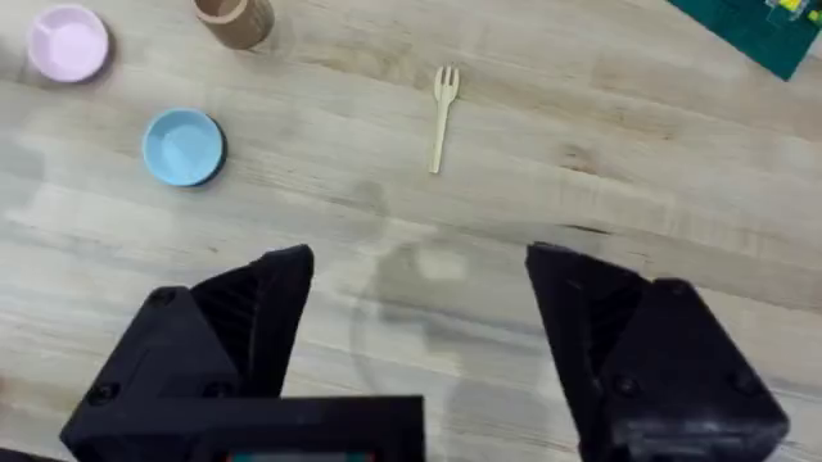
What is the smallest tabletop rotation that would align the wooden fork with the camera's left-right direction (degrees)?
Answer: 86 degrees
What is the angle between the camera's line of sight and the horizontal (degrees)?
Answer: 89 degrees
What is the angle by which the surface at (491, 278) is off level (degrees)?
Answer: 0 degrees
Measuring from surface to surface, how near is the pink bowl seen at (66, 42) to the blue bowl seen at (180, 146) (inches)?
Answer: 3.0 inches
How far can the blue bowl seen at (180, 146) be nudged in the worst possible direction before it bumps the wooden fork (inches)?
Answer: 8.2 inches
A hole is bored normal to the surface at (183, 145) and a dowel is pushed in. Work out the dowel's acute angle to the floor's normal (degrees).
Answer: 0 degrees
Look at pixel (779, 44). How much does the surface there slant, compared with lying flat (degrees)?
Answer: 3 degrees
